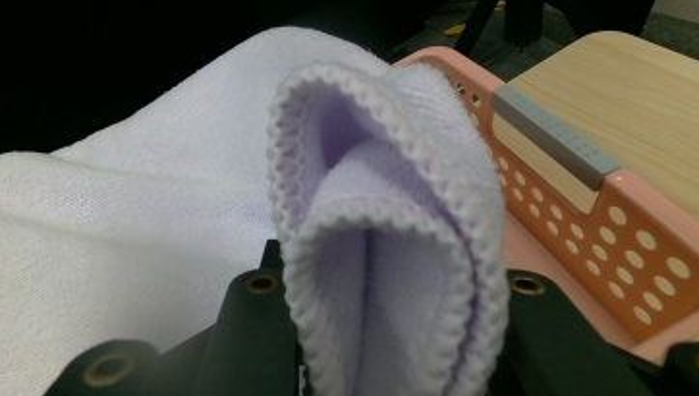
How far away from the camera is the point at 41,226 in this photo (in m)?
0.15

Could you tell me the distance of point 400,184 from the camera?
0.207 ft

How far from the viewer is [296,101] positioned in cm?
6.6

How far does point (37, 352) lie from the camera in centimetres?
12.0

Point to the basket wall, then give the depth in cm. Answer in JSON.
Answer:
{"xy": [616, 242], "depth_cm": 20.3}

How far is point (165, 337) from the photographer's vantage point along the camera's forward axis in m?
0.13

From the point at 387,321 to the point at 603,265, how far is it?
0.625ft

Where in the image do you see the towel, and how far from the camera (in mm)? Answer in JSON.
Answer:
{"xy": [116, 223], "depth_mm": 154}

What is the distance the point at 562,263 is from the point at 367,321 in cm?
21.3

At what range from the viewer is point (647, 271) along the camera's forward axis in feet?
0.63

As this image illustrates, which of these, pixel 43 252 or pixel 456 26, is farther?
pixel 456 26

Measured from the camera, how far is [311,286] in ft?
0.22

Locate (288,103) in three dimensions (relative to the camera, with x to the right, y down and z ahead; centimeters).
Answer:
(-0.9, -1.5, 6.5)

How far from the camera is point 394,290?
0.07 metres

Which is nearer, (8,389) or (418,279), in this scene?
(418,279)

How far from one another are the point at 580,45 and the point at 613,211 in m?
0.23

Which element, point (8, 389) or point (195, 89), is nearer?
point (8, 389)

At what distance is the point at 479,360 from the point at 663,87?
34.8 cm

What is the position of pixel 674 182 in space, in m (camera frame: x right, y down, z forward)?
(0.205, -0.010, 0.271)
